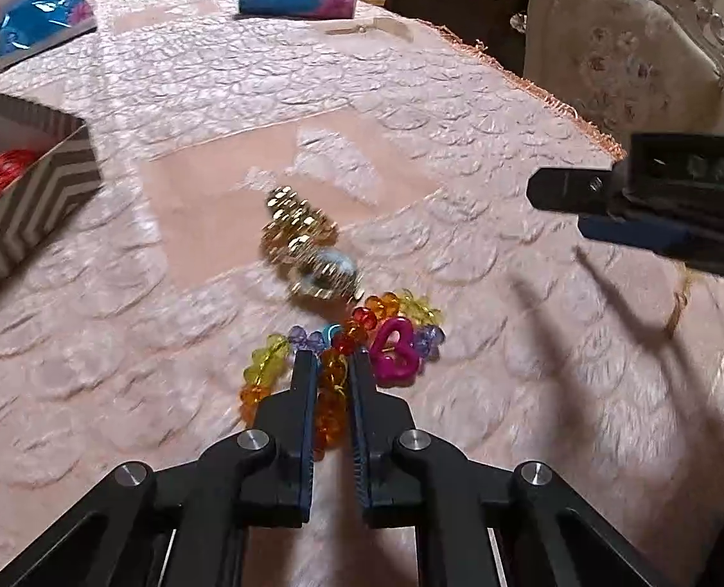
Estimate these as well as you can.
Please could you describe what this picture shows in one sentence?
A black gripper reaches towards colourful beads with a pink heart charm, beside a gold ornament on a pale pink textured cloth, with a striped box at the left edge.
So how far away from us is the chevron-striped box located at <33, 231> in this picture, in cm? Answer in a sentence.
By my estimate, the chevron-striped box located at <33, 231> is 12.8 cm from the camera.
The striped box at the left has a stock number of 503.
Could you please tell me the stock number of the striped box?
It is 503.
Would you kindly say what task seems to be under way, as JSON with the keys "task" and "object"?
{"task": "grasping or placing", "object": "colourful beaded jewellery"}
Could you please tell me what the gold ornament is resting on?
The gold ornament is resting on a pale pink, textured cloth.
